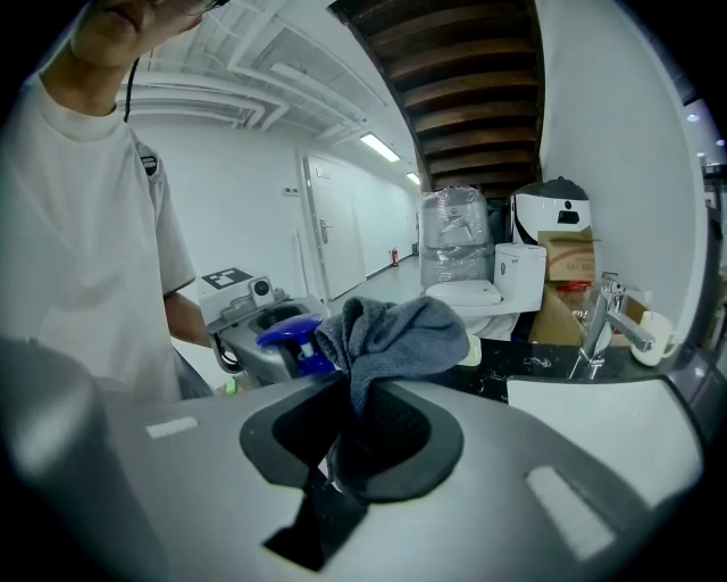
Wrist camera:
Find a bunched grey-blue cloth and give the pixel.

(x=392, y=330)

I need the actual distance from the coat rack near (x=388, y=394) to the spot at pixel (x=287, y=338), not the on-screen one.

Not in the image

